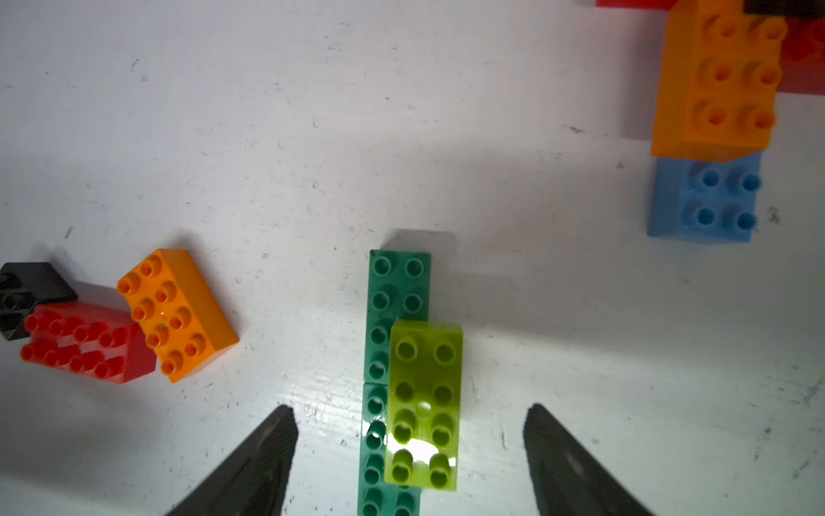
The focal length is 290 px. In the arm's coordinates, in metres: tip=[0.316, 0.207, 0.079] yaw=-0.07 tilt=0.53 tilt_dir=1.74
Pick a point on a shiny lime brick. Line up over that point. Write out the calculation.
Shiny lime brick: pixel (424, 402)
Going straight down, the gripper lands at: (420, 384)
Gap right in the image ~ 0.001 m
Gap up in the image ~ -0.007 m
Image right, in the arm's axes = (cos(yaw), sin(yaw)) = (cos(-0.07), sin(-0.07)) = (0.998, -0.070)
Image up, in the arm's axes = (-sin(yaw), cos(yaw)) = (0.070, 0.998)
Move = gap right * image right + gap up * image up = 0.001 * (0.998, -0.070) + (-0.007) * (0.070, 0.998) = (0.001, -0.007) m
Goal = tip + move = (0.316, 0.207) + (0.001, -0.007) = (0.317, 0.200) m
Length of the move = sqrt(0.001**2 + (-0.007)**2) = 0.007 m
Already lined up (within 0.02 m)? 0.007 < 0.02, so yes
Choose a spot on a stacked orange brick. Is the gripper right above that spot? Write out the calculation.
Stacked orange brick: pixel (719, 75)
Going straight down, the gripper lands at: (420, 384)
Gap right in the image ~ 0.119 m
Gap up in the image ~ 0.120 m
Image right, in the arm's axes = (cos(yaw), sin(yaw)) = (cos(-0.07), sin(-0.07)) = (0.998, -0.070)
Image up, in the arm's axes = (-sin(yaw), cos(yaw)) = (0.070, 0.998)
Move = gap right * image right + gap up * image up = 0.119 * (0.998, -0.070) + 0.120 * (0.070, 0.998) = (0.127, 0.111) m
Goal = tip + move = (0.316, 0.207) + (0.127, 0.111) = (0.443, 0.318) m
Length of the move = sqrt(0.127**2 + 0.111**2) = 0.169 m
Lined up (within 0.02 m)? 0.169 >= 0.02, so no
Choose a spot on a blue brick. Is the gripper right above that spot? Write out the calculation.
Blue brick: pixel (705, 201)
Going straight down, the gripper lands at: (420, 384)
Gap right in the image ~ 0.128 m
Gap up in the image ~ 0.076 m
Image right, in the arm's axes = (cos(yaw), sin(yaw)) = (cos(-0.07), sin(-0.07)) = (0.998, -0.070)
Image up, in the arm's axes = (-sin(yaw), cos(yaw)) = (0.070, 0.998)
Move = gap right * image right + gap up * image up = 0.128 * (0.998, -0.070) + 0.076 * (0.070, 0.998) = (0.133, 0.067) m
Goal = tip + move = (0.316, 0.207) + (0.133, 0.067) = (0.449, 0.274) m
Length of the move = sqrt(0.133**2 + 0.067**2) = 0.149 m
Lined up (within 0.02 m)? 0.149 >= 0.02, so no
